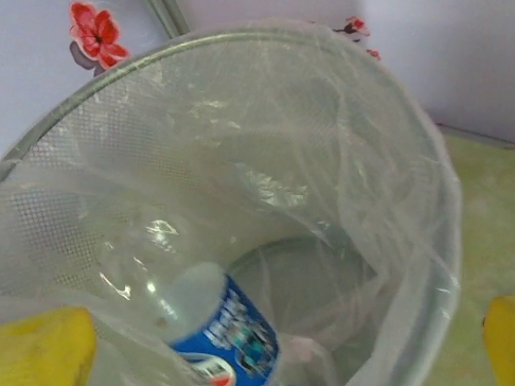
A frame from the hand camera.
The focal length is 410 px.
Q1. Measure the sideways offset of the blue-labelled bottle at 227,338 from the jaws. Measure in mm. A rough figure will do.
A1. left 37 mm

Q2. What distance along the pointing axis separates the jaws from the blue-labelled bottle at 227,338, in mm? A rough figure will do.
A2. approximately 127 mm

